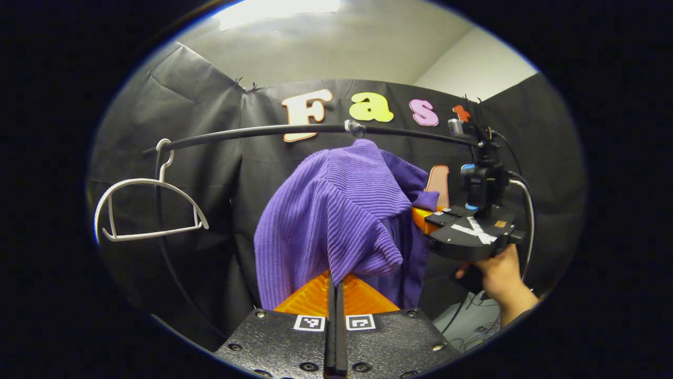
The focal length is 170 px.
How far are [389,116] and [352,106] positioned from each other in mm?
192

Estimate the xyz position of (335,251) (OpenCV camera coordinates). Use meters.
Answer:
(0.000, 0.052, 0.124)

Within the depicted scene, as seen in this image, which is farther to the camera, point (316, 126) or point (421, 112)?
point (421, 112)

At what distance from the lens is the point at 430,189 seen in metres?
0.642

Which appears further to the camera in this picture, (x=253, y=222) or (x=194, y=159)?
(x=253, y=222)

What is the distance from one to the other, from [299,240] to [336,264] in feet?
0.131

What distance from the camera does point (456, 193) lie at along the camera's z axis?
647 millimetres

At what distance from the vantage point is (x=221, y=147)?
1.780 ft

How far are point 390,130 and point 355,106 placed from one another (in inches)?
21.66

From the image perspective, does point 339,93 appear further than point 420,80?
No

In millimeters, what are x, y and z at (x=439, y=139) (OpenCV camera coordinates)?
(245, -142, 325)

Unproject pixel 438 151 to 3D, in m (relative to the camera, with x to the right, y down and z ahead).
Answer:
(0.488, -0.221, 0.673)

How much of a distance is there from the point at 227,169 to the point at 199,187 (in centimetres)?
16.9

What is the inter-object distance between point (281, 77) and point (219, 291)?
7.171 feet

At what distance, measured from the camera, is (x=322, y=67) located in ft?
4.670

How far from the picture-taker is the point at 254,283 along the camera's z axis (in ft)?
1.766

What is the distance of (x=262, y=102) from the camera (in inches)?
28.37

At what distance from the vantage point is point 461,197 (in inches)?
25.41

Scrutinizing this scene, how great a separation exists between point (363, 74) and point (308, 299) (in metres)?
2.389

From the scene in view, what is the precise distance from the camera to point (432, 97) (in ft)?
2.500

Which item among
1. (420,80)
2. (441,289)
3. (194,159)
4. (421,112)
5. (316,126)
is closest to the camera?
(316,126)

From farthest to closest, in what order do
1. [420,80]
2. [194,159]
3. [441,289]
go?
1. [420,80]
2. [441,289]
3. [194,159]

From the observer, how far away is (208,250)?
41.1 cm
